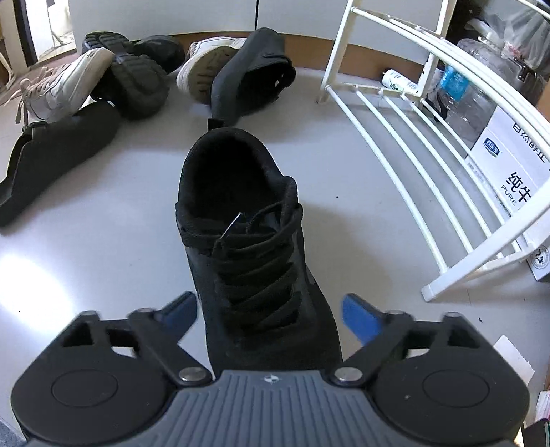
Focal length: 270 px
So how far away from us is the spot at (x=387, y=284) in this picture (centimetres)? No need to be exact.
27 cm.

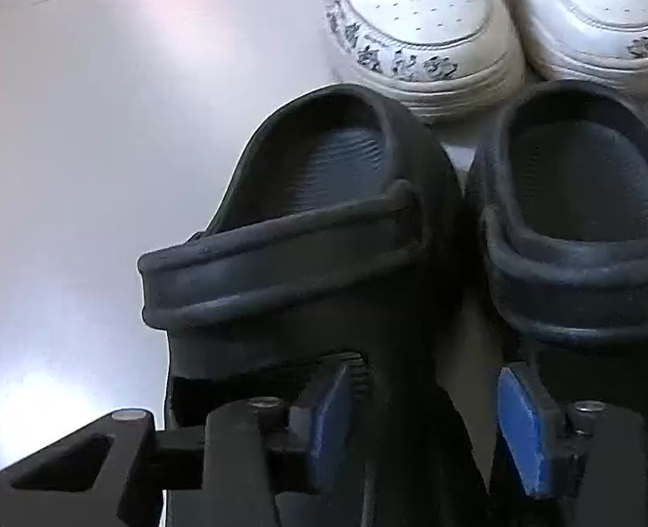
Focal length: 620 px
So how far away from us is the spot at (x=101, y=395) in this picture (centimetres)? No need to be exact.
29 cm.

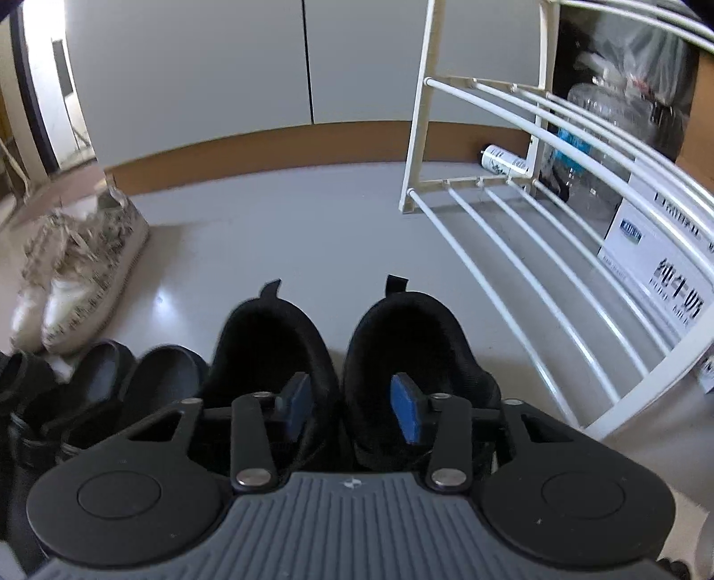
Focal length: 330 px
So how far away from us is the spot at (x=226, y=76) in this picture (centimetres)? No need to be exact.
47 cm.

